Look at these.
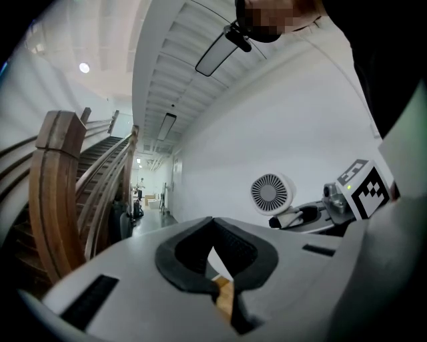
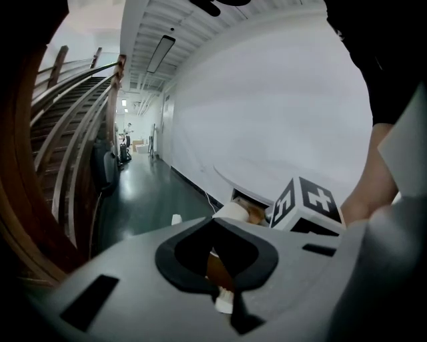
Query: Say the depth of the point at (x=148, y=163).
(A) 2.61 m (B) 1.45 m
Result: A
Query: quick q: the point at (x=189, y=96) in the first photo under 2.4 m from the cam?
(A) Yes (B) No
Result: A
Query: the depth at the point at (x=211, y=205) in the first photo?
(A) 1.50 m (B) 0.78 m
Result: A
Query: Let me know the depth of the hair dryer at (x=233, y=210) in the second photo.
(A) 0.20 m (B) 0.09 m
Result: A
